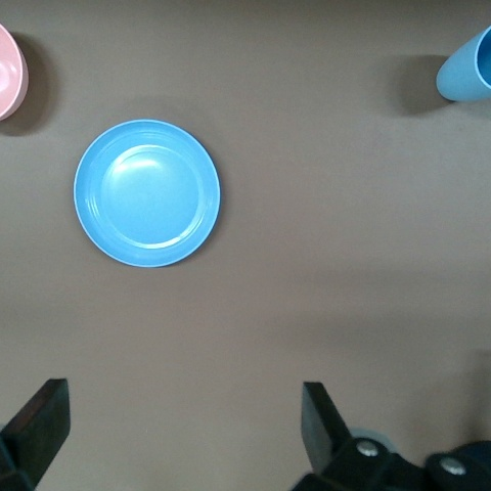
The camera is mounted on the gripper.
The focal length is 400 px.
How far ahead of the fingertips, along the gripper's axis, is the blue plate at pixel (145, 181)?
40.2 centimetres from the fingertips.
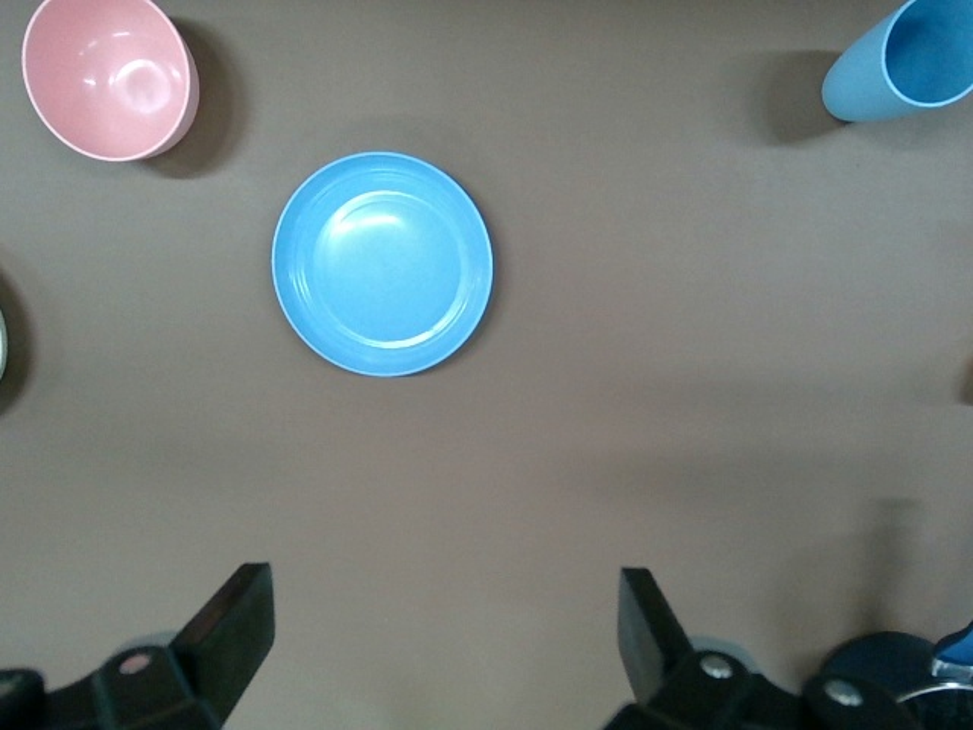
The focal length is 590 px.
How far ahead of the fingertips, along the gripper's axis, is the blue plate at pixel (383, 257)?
39.5 centimetres from the fingertips.
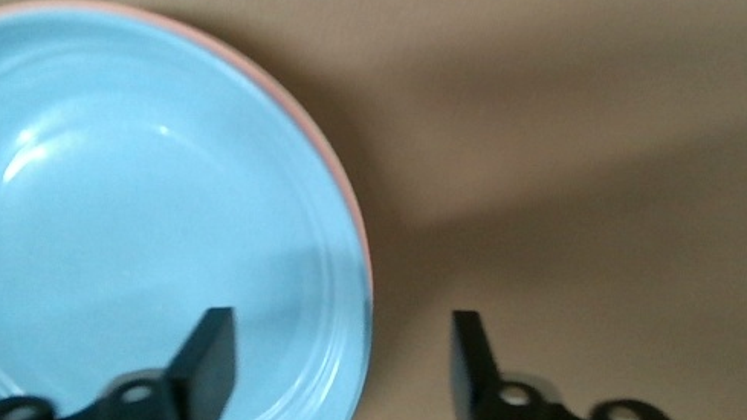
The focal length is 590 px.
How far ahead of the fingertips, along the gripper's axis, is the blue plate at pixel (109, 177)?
7.1 centimetres from the fingertips.
